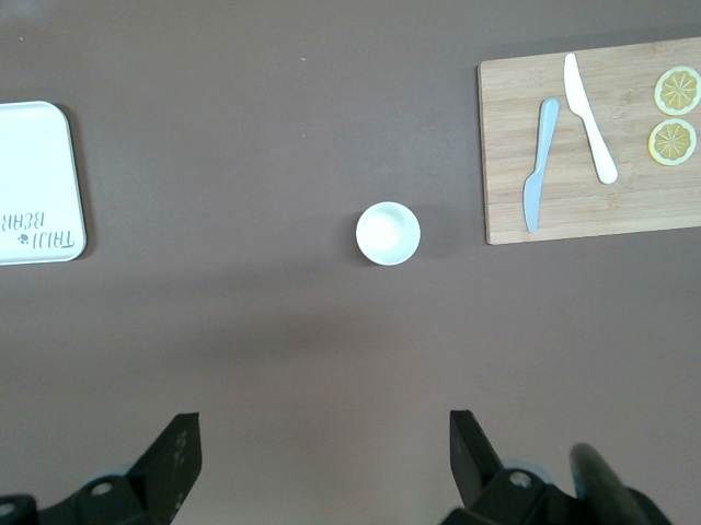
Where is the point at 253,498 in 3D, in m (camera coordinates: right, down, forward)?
(-0.154, 0.364, 0.653)

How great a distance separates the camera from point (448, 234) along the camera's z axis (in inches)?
23.14

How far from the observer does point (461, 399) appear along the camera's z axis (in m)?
0.62

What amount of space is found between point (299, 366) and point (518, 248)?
0.35 meters

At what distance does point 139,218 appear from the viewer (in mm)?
597

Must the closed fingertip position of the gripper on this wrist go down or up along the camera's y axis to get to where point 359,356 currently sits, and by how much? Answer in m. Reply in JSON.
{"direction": "down", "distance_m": 0.074}

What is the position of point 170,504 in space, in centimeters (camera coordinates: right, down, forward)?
(-5.5, 7.2, 12.6)

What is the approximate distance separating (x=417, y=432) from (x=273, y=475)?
0.23 meters

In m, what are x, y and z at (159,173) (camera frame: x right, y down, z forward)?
(-0.270, -0.127, 0.587)

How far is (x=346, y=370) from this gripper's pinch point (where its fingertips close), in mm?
466

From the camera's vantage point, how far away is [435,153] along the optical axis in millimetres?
572

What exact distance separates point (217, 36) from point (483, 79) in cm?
35.6

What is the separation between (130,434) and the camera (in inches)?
25.35

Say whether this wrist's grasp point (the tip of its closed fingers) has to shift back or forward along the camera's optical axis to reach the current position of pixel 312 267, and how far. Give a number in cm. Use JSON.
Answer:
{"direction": "forward", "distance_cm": 43.6}

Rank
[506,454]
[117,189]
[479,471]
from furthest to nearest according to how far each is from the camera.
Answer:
[506,454] > [117,189] > [479,471]

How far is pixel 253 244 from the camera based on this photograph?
59.8cm

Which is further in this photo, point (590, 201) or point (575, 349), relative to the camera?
point (575, 349)

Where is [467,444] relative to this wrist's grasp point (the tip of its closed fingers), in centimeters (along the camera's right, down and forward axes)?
(4.4, -0.7, -4.0)

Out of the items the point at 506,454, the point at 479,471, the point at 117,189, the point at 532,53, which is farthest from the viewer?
the point at 506,454

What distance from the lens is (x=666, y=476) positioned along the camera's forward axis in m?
0.63

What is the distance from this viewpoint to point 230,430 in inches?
25.12

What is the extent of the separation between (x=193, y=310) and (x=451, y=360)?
0.38m

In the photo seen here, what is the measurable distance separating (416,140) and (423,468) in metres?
0.48

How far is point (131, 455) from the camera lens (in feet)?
2.12

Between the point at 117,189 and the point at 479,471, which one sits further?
the point at 117,189

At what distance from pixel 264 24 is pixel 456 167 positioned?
1.042 ft

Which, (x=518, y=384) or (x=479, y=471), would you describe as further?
(x=518, y=384)
